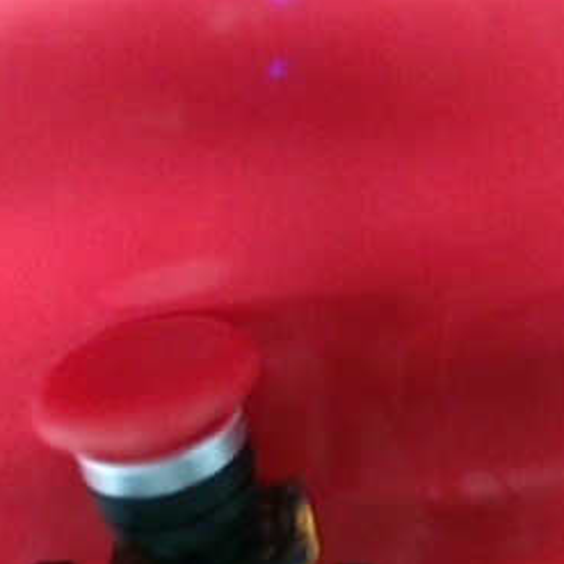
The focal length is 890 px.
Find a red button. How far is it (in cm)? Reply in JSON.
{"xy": [151, 387], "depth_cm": 14.3}
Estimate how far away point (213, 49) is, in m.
0.146
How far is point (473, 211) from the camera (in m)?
0.154
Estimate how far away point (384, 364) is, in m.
0.164
